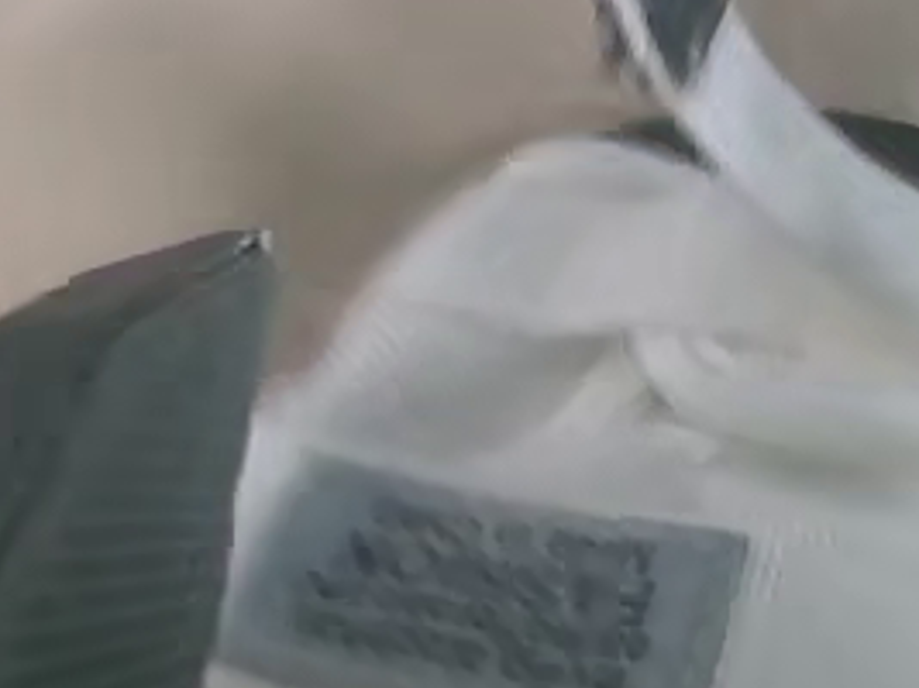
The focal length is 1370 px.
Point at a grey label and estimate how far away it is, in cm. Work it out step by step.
Location: (400, 593)
Opposite edges: (259, 560), (718, 653)
Size in pixels = √((718 - 259)² + (653 - 560)²) = 468 px
Real size ≈ 3.8 cm
Depth = focal length · real size / size in pixels = 1370 · 3.8 / 468 = 11.1 cm
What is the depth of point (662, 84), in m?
0.118
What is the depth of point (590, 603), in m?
0.108
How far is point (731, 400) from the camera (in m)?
0.126
